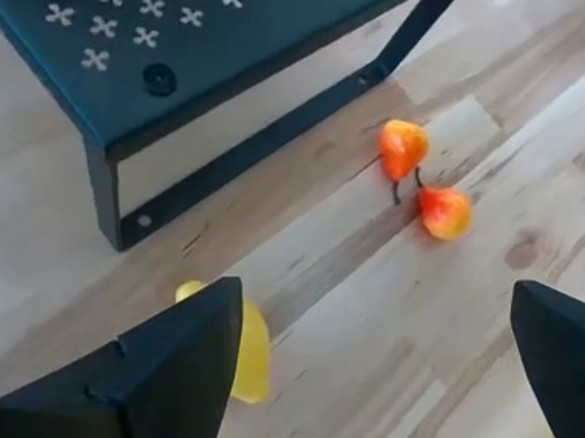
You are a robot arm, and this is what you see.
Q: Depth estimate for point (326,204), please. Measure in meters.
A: 0.296 meters or so.
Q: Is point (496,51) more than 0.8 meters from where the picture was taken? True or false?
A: False
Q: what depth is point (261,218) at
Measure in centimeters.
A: It's roughly 28.2 centimeters from the lens.
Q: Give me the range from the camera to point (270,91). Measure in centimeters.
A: It's about 30.8 centimeters away.
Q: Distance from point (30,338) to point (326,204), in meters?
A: Around 0.165 meters, point to point.
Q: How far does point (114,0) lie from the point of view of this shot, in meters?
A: Somewhere near 0.142 meters.
